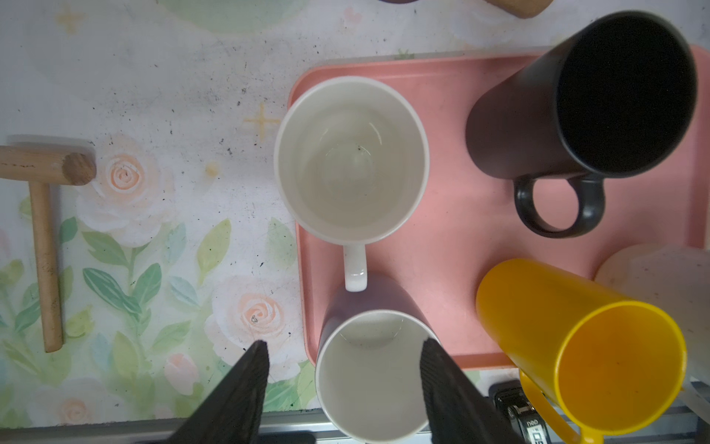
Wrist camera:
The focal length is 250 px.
**Question:** From the tips of the fingers, how far is it to the plain white mug at <351, 154>? A rough figure will do.
**Answer:** 7in

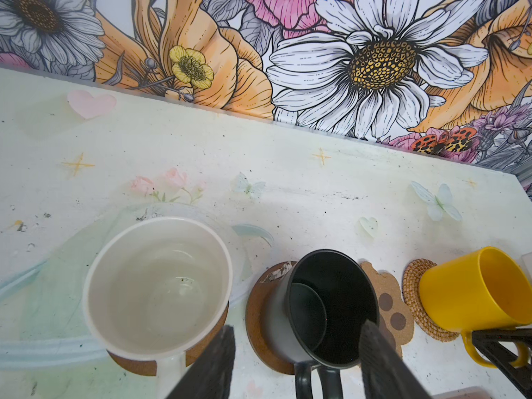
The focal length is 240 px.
**Question:** From the tips of the fingers, how far is it to the yellow cup at <475, 291>? A rough figure will do.
**Answer:** 10in

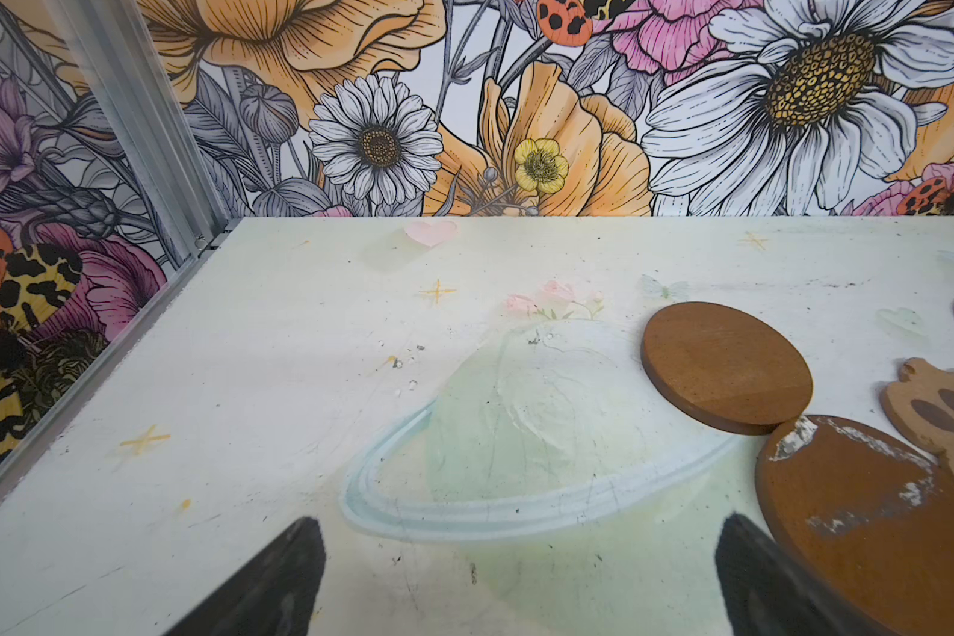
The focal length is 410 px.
**Question:** From the tips of the fingers, how far is it to the paw coaster at <944, 410>? A rough figure will do.
**Answer:** 12in

